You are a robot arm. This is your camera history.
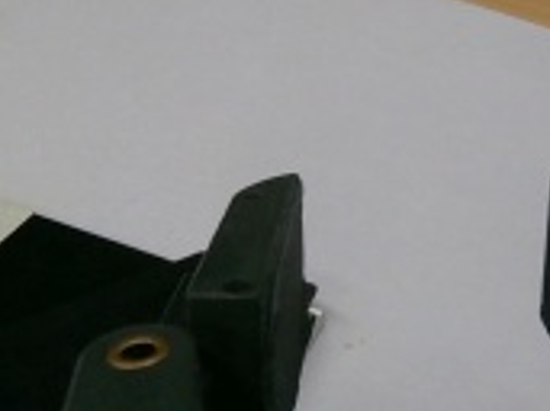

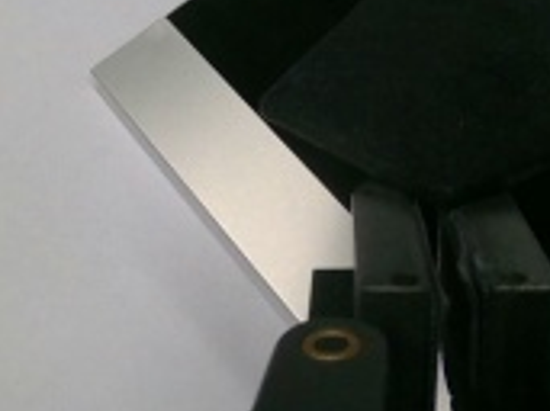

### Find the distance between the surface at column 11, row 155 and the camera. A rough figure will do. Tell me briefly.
Roughly 22 cm.

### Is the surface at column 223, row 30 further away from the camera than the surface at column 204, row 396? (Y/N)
Y

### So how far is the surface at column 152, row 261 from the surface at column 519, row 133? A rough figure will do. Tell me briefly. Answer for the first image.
18 cm

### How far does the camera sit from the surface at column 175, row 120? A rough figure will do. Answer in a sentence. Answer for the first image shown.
I'd say 35 cm.

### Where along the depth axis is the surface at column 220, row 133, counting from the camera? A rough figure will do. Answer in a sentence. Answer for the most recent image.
Its depth is about 21 cm.

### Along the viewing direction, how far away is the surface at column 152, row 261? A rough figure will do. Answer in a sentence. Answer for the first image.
The depth is 28 cm.

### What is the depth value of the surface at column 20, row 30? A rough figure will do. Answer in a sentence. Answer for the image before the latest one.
The surface at column 20, row 30 sits about 43 cm away.

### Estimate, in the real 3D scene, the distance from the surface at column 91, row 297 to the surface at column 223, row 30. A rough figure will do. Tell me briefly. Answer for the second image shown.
Approximately 9 cm.

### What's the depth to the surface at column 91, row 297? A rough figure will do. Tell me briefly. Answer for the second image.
Looks like 20 cm.

